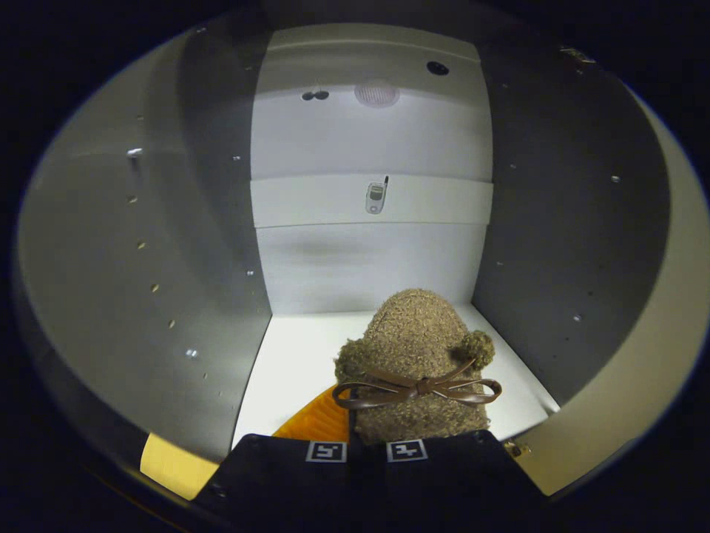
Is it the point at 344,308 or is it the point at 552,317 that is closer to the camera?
the point at 552,317

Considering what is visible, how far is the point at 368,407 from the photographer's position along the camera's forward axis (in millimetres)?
92

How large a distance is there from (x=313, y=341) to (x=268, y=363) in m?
0.069

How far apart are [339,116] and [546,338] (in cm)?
39.5

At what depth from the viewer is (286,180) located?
0.938ft

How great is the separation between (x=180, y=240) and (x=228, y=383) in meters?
0.155

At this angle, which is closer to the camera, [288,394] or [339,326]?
[288,394]

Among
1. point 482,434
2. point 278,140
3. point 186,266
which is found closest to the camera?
point 482,434

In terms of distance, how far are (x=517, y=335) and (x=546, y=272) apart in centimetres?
10.8

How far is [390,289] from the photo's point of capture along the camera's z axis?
36.4 centimetres

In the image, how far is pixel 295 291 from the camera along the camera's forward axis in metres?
0.356

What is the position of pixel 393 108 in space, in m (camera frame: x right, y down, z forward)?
(0.046, -0.239, 0.251)

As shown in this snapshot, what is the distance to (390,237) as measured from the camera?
1.069 ft

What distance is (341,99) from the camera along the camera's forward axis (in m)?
0.243

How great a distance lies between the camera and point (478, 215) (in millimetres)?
315

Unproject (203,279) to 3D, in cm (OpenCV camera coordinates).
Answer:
(-13.0, 1.1, 17.8)

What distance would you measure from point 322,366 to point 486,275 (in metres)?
0.280

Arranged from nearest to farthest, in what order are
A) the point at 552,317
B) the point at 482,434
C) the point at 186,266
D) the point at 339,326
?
the point at 482,434
the point at 186,266
the point at 552,317
the point at 339,326

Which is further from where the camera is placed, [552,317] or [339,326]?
[339,326]

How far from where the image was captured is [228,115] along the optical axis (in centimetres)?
18.6

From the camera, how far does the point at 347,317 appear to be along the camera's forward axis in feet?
1.167

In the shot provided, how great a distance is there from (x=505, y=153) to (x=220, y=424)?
47.7cm

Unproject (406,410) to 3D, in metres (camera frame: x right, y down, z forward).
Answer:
(0.022, 0.073, 0.088)
